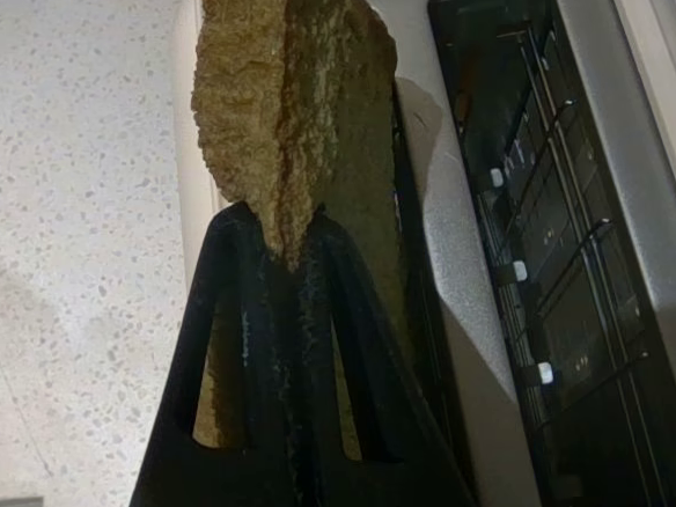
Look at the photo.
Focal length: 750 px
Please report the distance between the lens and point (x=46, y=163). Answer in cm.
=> 38.0 centimetres from the camera.
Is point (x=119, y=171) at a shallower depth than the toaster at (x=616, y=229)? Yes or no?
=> No.
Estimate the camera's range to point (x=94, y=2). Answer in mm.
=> 417 millimetres from the camera.
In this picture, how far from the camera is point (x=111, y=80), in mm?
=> About 397 millimetres from the camera.
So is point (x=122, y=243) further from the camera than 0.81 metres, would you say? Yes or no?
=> No.
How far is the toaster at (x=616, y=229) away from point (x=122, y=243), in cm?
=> Just about 24.6 centimetres.
